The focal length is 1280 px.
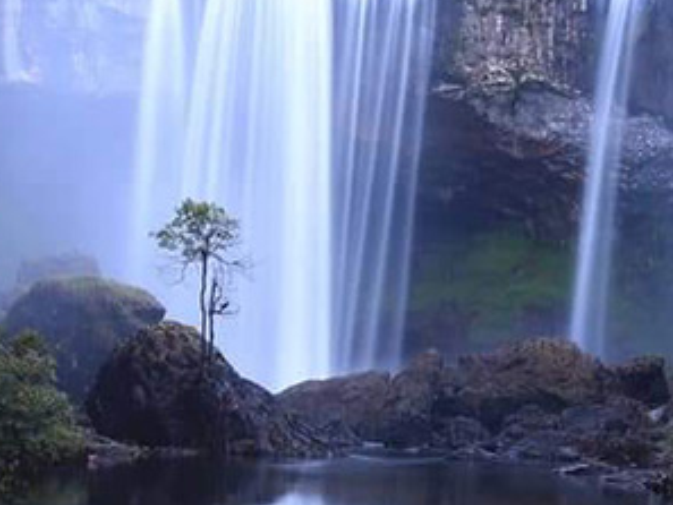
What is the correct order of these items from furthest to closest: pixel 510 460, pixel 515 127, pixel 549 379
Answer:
pixel 515 127
pixel 549 379
pixel 510 460

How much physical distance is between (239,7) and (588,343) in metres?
21.5

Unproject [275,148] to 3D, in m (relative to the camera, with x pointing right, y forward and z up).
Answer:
(-2.59, 56.65, 4.47)

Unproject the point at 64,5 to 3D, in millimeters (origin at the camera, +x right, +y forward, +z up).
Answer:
(-12865, 63922, 11699)

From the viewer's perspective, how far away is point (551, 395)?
37.1 metres

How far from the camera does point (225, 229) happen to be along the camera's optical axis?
37.4 metres

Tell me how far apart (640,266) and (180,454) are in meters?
27.4

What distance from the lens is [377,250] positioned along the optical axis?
56186mm

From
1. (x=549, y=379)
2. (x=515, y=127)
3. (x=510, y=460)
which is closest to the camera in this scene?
(x=510, y=460)

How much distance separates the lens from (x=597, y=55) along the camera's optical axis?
52322 millimetres

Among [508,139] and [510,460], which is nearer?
[510,460]

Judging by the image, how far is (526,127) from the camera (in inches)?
2055

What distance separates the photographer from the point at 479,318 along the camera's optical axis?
180ft

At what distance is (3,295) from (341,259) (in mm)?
14402

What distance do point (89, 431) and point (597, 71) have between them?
29.5m

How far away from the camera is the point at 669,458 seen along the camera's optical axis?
85.5 ft

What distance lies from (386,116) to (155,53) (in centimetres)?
1277

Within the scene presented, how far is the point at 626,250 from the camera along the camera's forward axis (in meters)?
52.9

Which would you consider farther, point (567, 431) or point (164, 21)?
point (164, 21)

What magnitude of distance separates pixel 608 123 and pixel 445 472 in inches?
1116

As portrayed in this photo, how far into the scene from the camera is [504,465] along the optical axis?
96.4ft

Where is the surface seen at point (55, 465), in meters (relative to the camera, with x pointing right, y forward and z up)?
(-5.41, 25.19, -4.14)

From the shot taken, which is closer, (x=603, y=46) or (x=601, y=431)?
(x=601, y=431)
